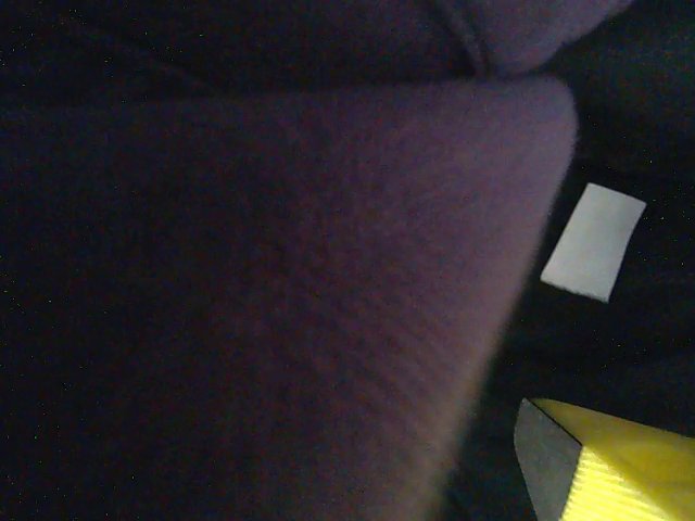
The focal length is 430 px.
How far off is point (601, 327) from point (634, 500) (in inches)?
5.44

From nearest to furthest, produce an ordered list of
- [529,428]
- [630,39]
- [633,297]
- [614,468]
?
[614,468] → [529,428] → [630,39] → [633,297]

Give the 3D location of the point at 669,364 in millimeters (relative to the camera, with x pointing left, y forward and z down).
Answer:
(-115, 148, 36)

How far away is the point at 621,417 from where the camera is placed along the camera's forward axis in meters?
0.152

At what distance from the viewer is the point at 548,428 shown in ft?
0.261

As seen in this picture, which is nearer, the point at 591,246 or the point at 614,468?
the point at 614,468

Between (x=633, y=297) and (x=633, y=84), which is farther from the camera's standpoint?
(x=633, y=297)

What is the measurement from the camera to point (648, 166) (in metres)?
0.166

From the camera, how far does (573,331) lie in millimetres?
184

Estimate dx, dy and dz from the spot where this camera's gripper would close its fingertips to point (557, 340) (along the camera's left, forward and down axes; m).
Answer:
(-0.093, 0.094, -0.001)

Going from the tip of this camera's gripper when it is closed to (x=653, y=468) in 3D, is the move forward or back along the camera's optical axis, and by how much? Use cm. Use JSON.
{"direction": "back", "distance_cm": 2.5}

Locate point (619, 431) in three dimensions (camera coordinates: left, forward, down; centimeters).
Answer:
(-4.8, 7.3, 2.9)

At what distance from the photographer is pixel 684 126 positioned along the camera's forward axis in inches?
5.53

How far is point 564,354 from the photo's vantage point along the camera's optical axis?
18.1 cm

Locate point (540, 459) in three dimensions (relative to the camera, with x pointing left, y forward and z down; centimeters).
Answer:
(-3.9, 8.3, 3.9)

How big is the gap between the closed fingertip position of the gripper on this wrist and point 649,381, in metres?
0.122

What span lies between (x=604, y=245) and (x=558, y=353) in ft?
0.162

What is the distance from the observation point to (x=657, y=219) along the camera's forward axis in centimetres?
16.5

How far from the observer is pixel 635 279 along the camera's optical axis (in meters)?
0.167

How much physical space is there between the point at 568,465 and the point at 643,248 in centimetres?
12.9

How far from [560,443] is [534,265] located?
0.455 ft

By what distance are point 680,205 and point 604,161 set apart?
0.032 meters

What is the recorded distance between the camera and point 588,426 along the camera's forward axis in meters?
0.076

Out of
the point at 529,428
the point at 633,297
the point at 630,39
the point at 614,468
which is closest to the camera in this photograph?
the point at 614,468

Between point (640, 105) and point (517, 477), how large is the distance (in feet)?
0.509
